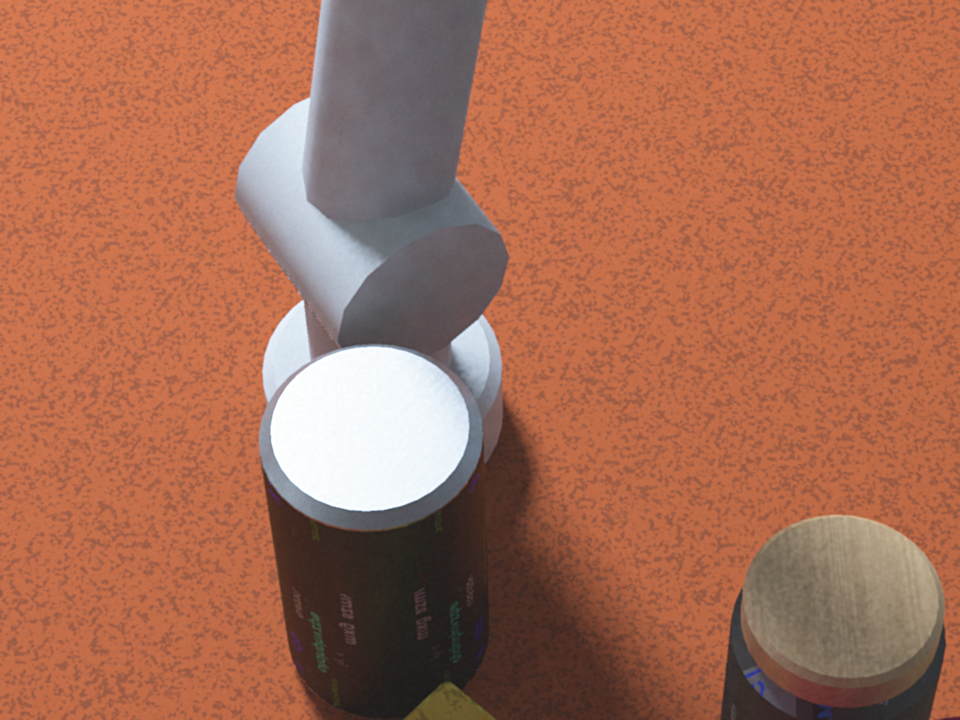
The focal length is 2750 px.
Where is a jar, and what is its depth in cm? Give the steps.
Location: (836, 627)
Endpoints: (731, 617), (943, 617)
Size in pixels = 943 - 731 = 212 px
Actual size: about 6.0 cm
Depth = focal length * actual size / size in pixels = 2750 * 6.0 / 212 = 77.8 cm
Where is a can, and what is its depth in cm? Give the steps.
Location: (378, 527)
Endpoints: (272, 535), (485, 528)
Size in pixels = sqrt((485 - 272)^2 + (535 - 528)^2) = 213 px
Actual size: about 6.4 cm
Depth = focal length * actual size / size in pixels = 2750 * 6.4 / 213 = 82.6 cm
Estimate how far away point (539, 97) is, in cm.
104.1
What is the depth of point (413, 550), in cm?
80.3
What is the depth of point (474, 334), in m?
0.933
